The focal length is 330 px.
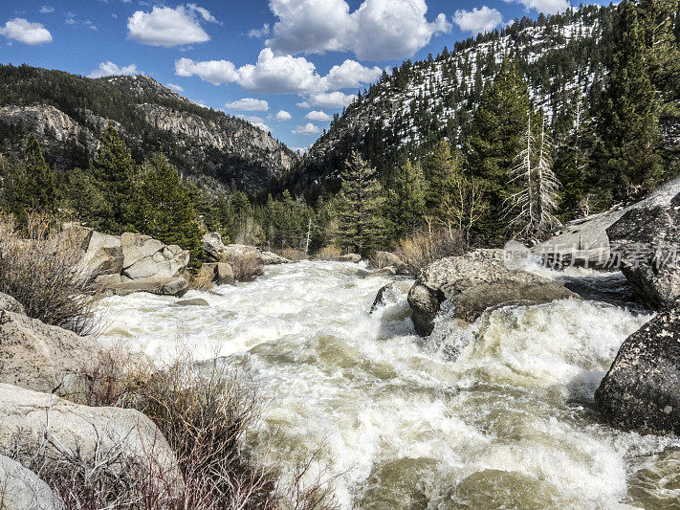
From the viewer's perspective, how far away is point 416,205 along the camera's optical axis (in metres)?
34.0

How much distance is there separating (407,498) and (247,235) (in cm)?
6135

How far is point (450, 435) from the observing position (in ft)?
15.7

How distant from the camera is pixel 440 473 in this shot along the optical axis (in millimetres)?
4099

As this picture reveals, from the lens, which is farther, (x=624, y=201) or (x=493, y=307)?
(x=624, y=201)

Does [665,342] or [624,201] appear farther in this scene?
[624,201]

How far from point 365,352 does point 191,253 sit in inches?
767

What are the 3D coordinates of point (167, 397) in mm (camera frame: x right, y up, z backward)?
(-1943, -1605, -3696)

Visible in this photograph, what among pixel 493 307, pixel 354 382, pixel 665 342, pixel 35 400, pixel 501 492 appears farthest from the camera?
pixel 493 307

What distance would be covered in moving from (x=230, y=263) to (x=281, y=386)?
19610 millimetres

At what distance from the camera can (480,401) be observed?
5.59 metres

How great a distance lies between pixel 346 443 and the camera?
183 inches

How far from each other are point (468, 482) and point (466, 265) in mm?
6275

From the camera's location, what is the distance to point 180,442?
11.4 feet

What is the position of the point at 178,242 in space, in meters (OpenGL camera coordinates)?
(-11.31, 0.86, -22.93)

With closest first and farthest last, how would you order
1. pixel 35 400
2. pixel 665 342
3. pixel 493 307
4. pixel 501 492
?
pixel 35 400
pixel 501 492
pixel 665 342
pixel 493 307

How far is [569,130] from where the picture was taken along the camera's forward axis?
3401 centimetres

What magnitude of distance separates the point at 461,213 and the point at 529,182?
4154 millimetres

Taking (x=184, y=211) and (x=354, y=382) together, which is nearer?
(x=354, y=382)

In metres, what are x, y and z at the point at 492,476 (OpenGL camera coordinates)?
(1.79, -2.61, -3.96)

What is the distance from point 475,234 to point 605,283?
38.9ft

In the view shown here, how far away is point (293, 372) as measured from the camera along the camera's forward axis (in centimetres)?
701

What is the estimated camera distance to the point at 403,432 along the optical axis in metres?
4.92
